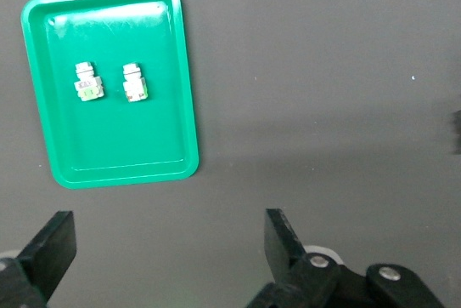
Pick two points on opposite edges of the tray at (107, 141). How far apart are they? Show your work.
True span ≈ 26.4 cm
Edges: (37, 97), (189, 77)
Span in the image = √((189 − 37)² + (97 − 77)²) = 153 px
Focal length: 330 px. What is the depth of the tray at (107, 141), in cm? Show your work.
Depth = focal length × true span / span in the image = 330 × 26.4 / 153 = 56.9 cm
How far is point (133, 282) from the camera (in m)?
0.656
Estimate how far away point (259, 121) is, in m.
0.581
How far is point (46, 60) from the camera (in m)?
0.565
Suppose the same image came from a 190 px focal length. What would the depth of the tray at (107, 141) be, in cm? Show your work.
Depth = focal length × true span / span in the image = 190 × 26.4 / 153 = 32.8 cm
